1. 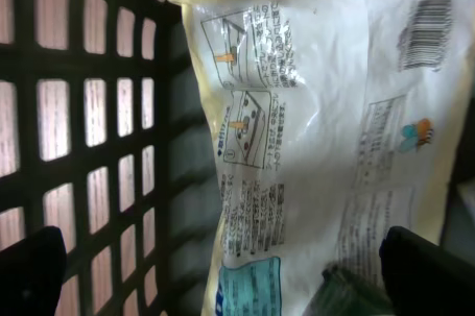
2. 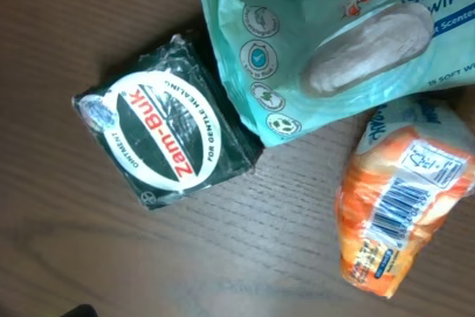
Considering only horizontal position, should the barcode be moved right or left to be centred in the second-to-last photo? left
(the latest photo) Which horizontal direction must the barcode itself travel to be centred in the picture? left
